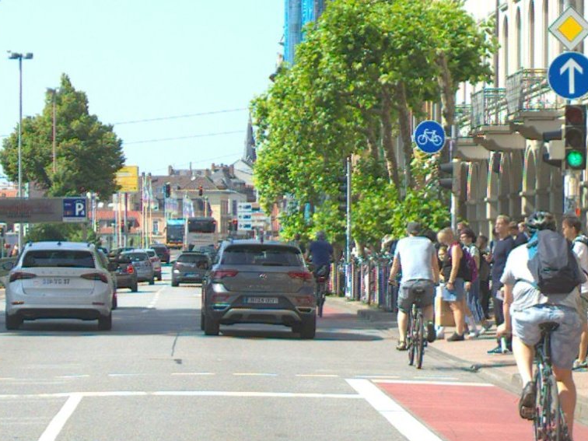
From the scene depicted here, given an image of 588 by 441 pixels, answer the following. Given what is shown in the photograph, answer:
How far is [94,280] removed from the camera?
42.8 m

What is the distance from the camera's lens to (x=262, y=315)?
137 feet

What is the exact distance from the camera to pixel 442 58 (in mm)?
58551

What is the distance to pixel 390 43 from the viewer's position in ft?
192
